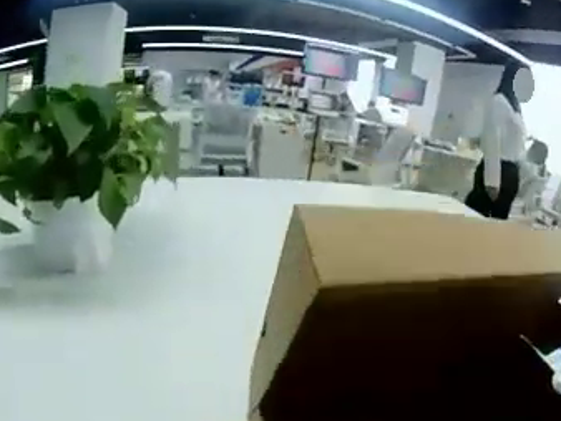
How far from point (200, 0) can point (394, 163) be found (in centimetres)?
431.8

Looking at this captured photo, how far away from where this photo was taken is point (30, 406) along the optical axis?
0.805 ft

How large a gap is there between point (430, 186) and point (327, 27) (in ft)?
12.022

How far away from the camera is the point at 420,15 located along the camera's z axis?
4.498 m

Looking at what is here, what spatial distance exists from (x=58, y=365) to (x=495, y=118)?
2.270 meters

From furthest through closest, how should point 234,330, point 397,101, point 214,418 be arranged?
point 397,101 → point 234,330 → point 214,418

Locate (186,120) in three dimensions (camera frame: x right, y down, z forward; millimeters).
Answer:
(-867, -871, 3138)

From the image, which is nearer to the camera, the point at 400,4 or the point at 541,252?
the point at 541,252

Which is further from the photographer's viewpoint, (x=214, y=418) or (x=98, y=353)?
(x=98, y=353)

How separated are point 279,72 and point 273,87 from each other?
472 mm

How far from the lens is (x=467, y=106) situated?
5.629 m

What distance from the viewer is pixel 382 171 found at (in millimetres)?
2683

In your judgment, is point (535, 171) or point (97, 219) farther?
point (535, 171)

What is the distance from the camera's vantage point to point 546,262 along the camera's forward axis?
0.474 ft

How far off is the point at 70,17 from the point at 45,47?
641 mm

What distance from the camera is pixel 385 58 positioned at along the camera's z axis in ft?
20.597

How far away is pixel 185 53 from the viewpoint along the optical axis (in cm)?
612.4

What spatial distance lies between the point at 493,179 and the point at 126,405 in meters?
2.144

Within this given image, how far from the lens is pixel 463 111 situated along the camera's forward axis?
5695mm

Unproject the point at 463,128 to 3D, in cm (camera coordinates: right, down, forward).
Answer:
(329.4, -164.6, 569.6)

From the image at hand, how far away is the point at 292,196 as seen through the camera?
987 millimetres

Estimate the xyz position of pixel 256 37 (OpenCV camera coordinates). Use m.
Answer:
(-0.468, -3.355, 6.125)

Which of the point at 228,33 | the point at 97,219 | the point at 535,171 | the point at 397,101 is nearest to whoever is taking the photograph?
the point at 97,219
